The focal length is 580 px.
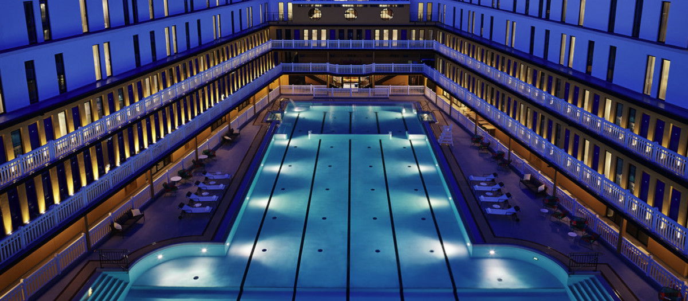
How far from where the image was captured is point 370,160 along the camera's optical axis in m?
33.9

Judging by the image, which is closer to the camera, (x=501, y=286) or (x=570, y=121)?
(x=501, y=286)

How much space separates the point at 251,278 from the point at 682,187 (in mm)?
15036

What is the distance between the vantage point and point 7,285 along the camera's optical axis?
19344mm

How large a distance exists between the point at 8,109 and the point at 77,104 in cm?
342

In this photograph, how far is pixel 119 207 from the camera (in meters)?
24.5

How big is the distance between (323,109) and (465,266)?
2515 centimetres

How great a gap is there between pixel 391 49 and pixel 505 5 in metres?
14.3

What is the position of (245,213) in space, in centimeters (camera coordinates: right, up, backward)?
(-458, -292, -2666)

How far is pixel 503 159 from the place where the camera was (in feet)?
106

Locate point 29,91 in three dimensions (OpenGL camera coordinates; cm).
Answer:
(-1101, 207, -2017)

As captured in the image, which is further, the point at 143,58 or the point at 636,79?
the point at 143,58

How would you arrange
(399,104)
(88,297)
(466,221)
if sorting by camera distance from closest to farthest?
(88,297) < (466,221) < (399,104)

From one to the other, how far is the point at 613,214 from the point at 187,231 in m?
17.9

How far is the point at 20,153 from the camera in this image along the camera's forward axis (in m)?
19.4

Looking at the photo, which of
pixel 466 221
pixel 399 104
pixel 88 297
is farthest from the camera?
pixel 399 104

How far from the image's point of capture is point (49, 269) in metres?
19.6

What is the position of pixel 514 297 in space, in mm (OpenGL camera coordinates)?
(5962, -5151, -20141)

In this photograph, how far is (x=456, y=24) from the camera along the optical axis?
144 ft

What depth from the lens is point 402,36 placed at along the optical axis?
164ft

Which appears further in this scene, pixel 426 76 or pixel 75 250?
pixel 426 76

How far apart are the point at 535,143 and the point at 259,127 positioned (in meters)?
18.9

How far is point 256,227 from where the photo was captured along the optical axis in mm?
25281
